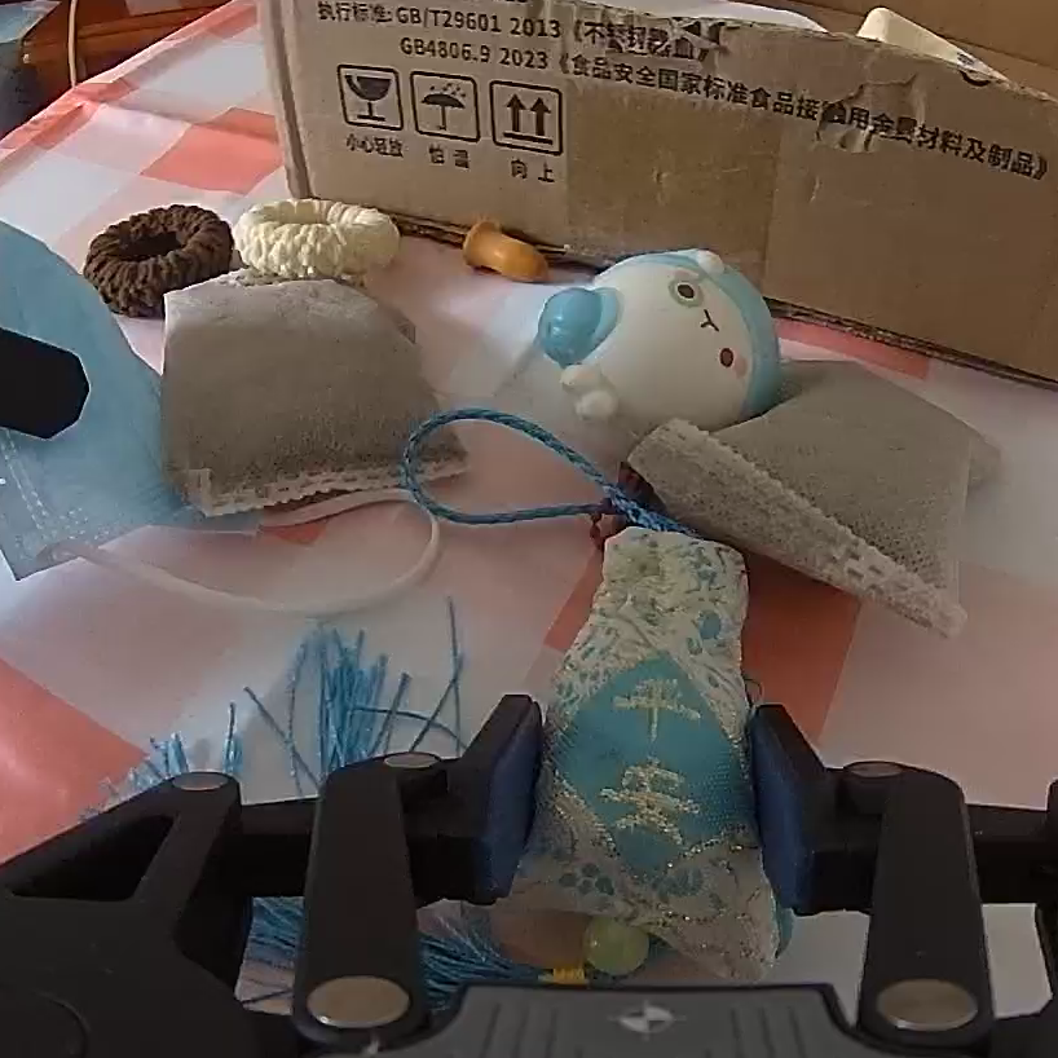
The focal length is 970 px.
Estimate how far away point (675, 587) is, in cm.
14.5
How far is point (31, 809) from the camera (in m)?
0.15
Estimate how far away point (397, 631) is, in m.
0.18
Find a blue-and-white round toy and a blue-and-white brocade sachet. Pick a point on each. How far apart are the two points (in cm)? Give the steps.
Blue-and-white round toy: pixel (680, 340), depth: about 18.6 cm
Blue-and-white brocade sachet: pixel (655, 715), depth: about 12.3 cm
Difference in the image plane: about 5.9 cm
Depth difference = 18.6 - 12.3 = 6.3 cm
Distance = sqrt(difference in the image plane^2 + depth difference^2) = sqrt(5.9^2 + 6.3^2) = 8.6 cm
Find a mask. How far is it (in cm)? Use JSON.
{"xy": [101, 450], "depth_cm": 17.8}
